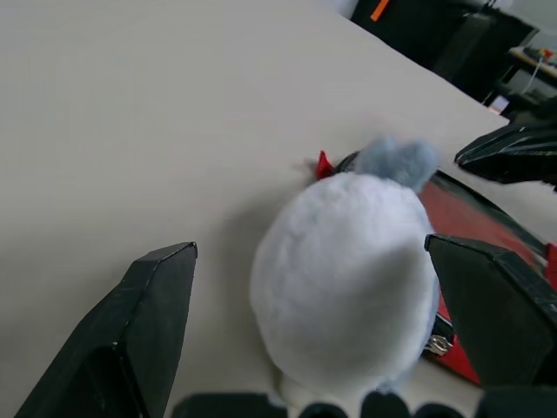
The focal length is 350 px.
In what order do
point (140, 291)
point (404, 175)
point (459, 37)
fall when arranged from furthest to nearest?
1. point (459, 37)
2. point (404, 175)
3. point (140, 291)

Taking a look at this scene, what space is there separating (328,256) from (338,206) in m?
0.016

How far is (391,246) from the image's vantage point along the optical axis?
4.02 inches

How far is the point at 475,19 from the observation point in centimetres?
92.6

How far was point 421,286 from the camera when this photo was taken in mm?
102

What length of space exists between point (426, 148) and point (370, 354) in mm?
83

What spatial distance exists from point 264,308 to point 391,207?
0.051m

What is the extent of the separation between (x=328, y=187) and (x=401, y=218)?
0.082ft

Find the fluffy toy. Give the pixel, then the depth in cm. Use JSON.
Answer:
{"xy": [348, 284], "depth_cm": 9.8}

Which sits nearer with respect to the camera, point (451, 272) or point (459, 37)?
point (451, 272)

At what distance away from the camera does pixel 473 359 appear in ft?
0.261

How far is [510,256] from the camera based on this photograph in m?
0.076

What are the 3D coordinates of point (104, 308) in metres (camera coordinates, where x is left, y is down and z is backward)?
(0.033, 0.019, -0.065)

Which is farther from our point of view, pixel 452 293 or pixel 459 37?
pixel 459 37

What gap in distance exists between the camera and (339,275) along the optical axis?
0.099 m

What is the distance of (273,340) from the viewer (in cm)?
11.0

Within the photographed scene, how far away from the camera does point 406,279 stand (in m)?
0.101

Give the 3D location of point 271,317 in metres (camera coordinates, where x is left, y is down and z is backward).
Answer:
(0.002, 0.034, -0.109)
